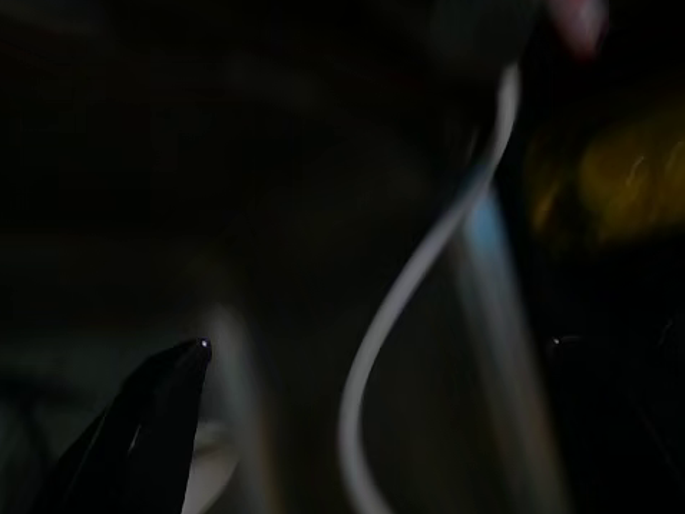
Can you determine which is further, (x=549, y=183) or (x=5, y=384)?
(x=549, y=183)

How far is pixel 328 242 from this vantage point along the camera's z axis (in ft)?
1.087

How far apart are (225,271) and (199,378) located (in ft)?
0.878

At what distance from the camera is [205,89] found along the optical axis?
214 mm

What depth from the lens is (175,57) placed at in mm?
194

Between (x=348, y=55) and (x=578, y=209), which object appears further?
(x=578, y=209)

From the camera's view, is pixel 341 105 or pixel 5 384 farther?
pixel 5 384

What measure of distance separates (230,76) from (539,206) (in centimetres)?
21.5

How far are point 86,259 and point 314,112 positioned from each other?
6.45 inches

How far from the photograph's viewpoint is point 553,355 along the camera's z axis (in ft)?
0.342

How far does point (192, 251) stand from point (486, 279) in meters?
0.174

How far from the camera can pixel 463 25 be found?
19.6 centimetres

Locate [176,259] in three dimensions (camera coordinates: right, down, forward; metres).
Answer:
(-0.101, 0.002, 0.351)

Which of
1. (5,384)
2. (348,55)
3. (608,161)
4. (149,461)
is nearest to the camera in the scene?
(149,461)

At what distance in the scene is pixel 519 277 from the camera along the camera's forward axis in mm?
327

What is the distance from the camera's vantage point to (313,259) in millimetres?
343

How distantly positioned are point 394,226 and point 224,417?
171 millimetres

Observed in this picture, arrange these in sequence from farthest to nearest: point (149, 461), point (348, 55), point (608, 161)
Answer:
point (608, 161), point (348, 55), point (149, 461)

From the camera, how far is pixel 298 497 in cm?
36.5

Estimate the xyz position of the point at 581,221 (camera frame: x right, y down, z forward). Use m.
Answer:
(0.140, -0.021, 0.340)

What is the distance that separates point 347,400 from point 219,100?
179 mm

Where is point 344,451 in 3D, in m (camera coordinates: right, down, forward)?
(0.001, 0.109, 0.321)

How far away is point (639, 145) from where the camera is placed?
33.0cm
